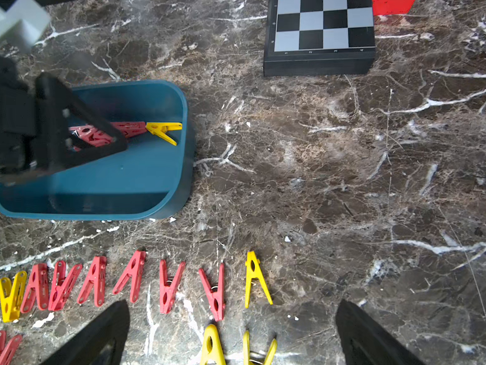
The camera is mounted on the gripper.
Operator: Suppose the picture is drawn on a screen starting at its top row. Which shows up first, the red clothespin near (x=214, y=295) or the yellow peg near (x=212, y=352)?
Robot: The red clothespin.
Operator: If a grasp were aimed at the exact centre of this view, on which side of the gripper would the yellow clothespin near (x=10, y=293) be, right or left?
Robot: Left.
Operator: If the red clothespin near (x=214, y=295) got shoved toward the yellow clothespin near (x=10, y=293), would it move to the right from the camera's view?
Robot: No.
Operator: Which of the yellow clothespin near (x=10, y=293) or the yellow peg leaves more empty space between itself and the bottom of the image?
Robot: The yellow clothespin.
